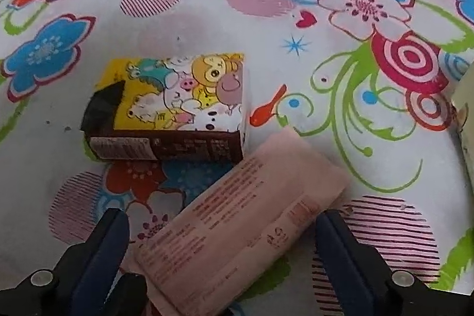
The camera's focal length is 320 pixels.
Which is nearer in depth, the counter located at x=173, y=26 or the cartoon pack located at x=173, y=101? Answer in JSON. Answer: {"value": "cartoon pack"}
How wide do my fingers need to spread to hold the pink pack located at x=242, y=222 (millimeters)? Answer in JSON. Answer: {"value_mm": 39}
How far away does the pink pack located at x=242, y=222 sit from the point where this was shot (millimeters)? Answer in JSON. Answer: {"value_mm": 117}
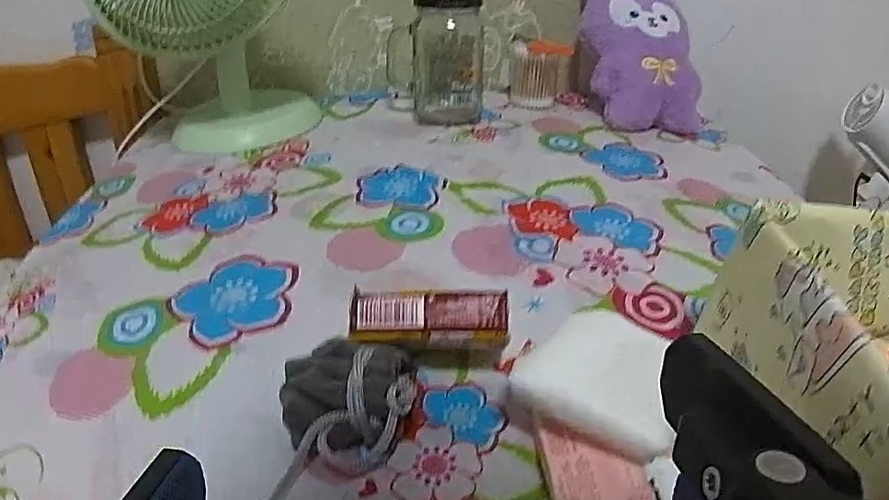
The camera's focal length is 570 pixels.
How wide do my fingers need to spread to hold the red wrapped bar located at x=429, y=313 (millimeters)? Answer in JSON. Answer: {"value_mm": 26}
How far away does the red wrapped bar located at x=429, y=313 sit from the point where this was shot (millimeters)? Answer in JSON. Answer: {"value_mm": 255}
